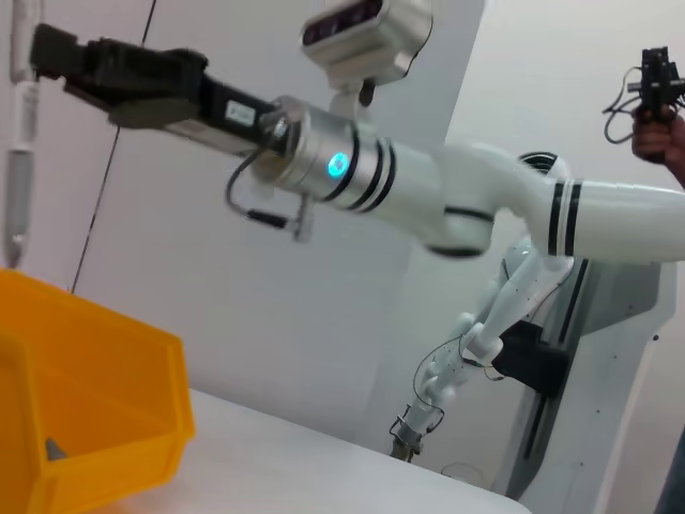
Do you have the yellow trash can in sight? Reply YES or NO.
YES
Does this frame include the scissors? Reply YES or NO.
NO
